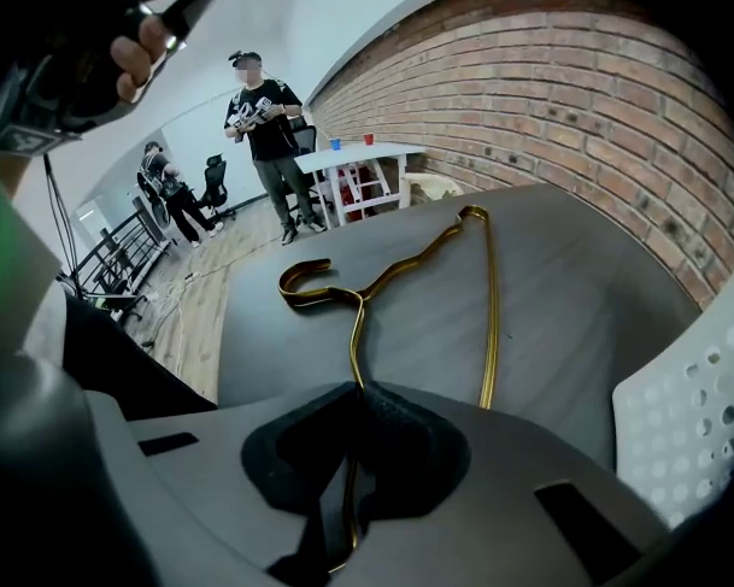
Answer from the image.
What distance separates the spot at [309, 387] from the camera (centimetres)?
Measured from the camera, the spot at [309, 387] is 11.4 centimetres away.

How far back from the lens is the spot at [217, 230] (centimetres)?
Seen from the camera, the spot at [217, 230] lies at a depth of 240.2 centimetres.

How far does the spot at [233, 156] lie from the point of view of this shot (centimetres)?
The distance between the lens and the spot at [233, 156] is 227.2 centimetres.

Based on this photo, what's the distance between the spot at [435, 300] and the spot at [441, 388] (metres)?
The Euclidean distance from the spot at [435, 300] to the spot at [441, 388] measures 0.072 metres.

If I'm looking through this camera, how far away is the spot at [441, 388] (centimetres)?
The distance from the camera to the spot at [441, 388] is 10.5 centimetres.

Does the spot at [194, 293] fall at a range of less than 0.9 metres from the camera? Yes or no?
no

